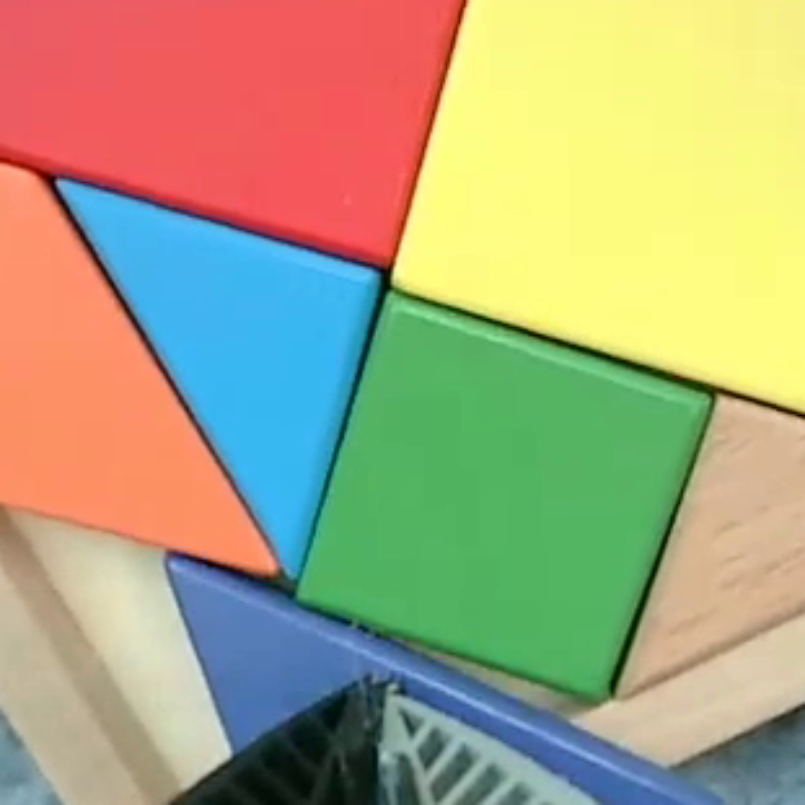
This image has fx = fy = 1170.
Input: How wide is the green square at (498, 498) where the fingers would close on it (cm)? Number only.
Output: 3.5
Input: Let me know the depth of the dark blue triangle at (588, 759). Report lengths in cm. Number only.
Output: 12.7
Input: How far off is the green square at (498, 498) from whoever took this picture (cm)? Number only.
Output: 12.3
